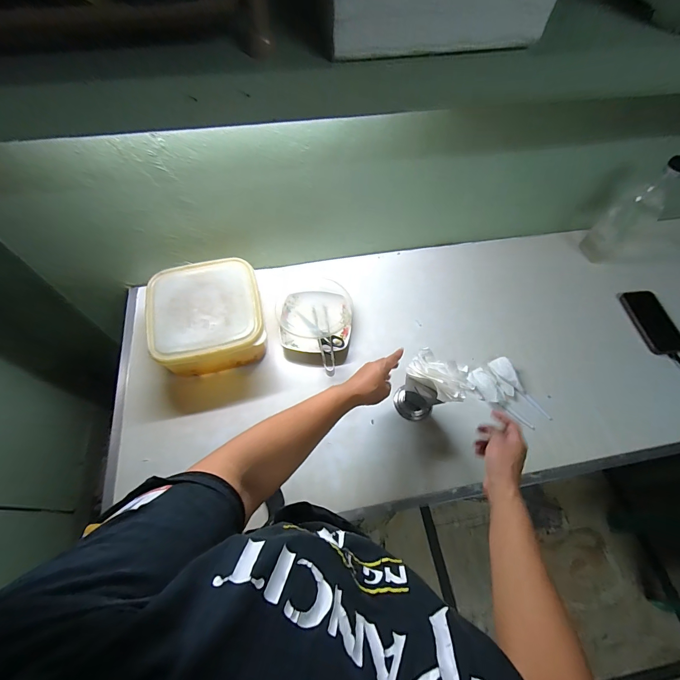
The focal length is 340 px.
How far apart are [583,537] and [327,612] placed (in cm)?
139.1

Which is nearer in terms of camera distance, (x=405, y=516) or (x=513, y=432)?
(x=513, y=432)

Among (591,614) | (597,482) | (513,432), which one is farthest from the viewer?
(597,482)

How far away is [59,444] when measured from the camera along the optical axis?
1.097m

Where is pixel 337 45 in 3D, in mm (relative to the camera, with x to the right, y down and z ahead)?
(-2, -260, 304)

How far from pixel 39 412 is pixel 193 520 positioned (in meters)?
1.098

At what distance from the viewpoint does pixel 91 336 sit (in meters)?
1.131

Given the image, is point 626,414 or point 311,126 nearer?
point 311,126

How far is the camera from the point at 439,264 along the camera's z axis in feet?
2.844

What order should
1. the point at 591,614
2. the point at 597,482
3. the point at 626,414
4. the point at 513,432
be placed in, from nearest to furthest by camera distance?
1. the point at 513,432
2. the point at 626,414
3. the point at 591,614
4. the point at 597,482

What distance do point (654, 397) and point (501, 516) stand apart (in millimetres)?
513

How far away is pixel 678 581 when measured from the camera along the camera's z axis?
110.6 cm

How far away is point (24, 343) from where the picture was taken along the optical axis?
948mm

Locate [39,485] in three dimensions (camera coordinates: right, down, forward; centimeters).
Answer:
(-90.9, 44.0, 103.9)

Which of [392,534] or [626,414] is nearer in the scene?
[626,414]

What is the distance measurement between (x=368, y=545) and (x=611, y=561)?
52.28 inches

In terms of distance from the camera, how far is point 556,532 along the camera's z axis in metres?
1.173

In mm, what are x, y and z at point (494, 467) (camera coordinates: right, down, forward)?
(219, 181, 489)

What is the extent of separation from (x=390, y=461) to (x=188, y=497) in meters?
0.433

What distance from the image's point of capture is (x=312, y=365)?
737 millimetres

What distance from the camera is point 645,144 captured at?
672 mm

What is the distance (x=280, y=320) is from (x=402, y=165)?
393 millimetres

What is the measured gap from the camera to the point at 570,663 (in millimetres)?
312
